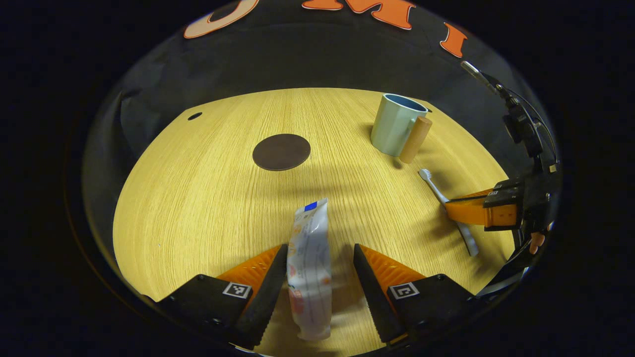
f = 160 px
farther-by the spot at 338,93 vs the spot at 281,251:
31 cm
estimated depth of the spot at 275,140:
25 cm
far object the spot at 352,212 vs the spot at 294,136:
the spot at 294,136
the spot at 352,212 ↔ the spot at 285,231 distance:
8 cm
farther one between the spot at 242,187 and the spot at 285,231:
the spot at 242,187
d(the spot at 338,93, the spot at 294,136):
30 cm
